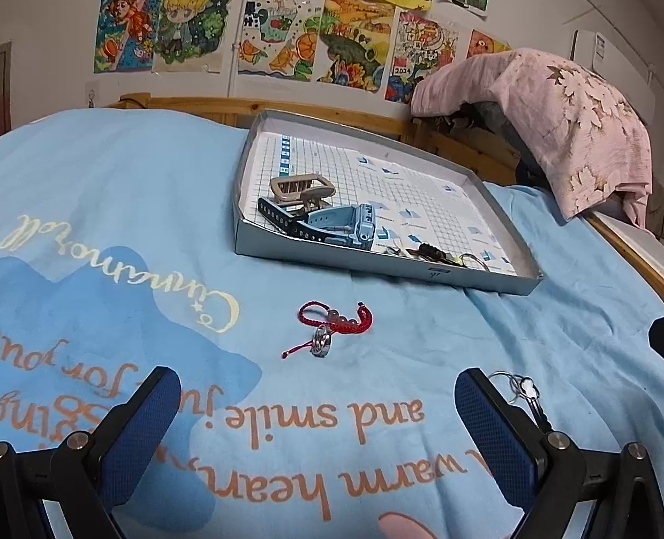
| true distance the surface at (558, 226) to the surface at (452, 314) | 14.0 inches |
| distance from camera to the surface at (452, 314) | 11.1 inches |
| sensor-to-surface at (315, 249) distance | 10.5 inches |
| the surface at (142, 274) → the surface at (315, 249) length | 5.3 inches |
| distance from the surface at (174, 232) to the surface at (187, 276) | 1.9 inches |
| camera distance the surface at (572, 143) minus the surface at (142, 274) | 10.4 inches |
| farther one between the surface at (558, 226) and the surface at (174, 232) | the surface at (558, 226) |
| the surface at (187, 276) depth from viewpoint | 8.9 inches |
